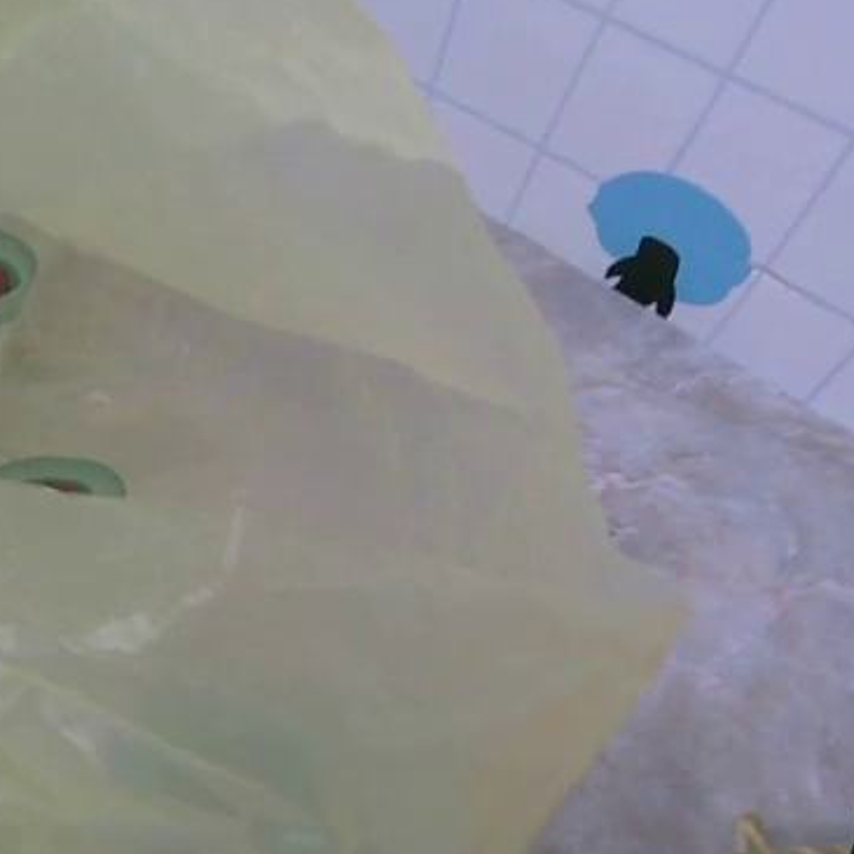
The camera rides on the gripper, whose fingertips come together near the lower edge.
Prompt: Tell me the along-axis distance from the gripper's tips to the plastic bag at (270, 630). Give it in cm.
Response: 15.1cm forward.

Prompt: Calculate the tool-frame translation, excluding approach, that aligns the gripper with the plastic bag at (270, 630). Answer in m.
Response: Move the gripper 0.037m to the left and 0.074m down.

